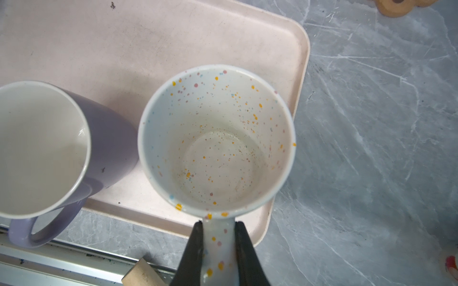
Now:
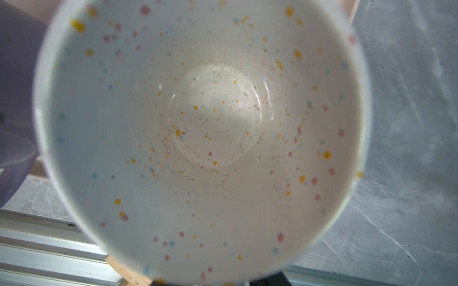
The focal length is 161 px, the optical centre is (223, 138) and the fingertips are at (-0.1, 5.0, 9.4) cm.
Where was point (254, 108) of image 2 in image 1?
[246, 160]
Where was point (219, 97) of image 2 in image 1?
[221, 151]
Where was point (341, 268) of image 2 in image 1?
out of view
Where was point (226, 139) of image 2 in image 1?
[225, 182]
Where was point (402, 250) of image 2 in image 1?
[367, 281]
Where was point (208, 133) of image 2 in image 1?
[211, 177]
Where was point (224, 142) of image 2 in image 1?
[223, 185]
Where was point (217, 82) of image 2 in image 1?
[220, 142]
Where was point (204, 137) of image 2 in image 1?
[208, 180]
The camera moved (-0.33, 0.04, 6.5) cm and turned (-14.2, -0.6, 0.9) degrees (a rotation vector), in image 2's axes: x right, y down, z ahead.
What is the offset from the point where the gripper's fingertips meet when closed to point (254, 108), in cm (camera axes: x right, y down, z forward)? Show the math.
Same point in image 1: (246, 160)
Lens distortion: small, but non-square pixels can throw off triangulation
Estimated depth: about 12.3 cm
Right of the camera: about 2.4 cm
Down from the camera: about -2.1 cm
Offset = (right, down, depth) - fingertips = (2.4, -2.1, 12.3) - (-0.1, 5.0, 9.4) = (2.5, -7.1, 2.9) cm
Between the fingers? no
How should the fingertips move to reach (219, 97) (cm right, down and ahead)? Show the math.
Same point in image 1: (221, 151)
Lens distortion: small, but non-square pixels can throw off triangulation
Estimated depth: about 12.3 cm
Right of the camera: about -0.3 cm
Down from the camera: about -2.9 cm
Offset = (right, down, depth) - fingertips = (-0.3, -2.9, 12.3) - (-0.1, 5.0, 9.4) = (-0.2, -7.9, 2.9) cm
Between the fingers? no
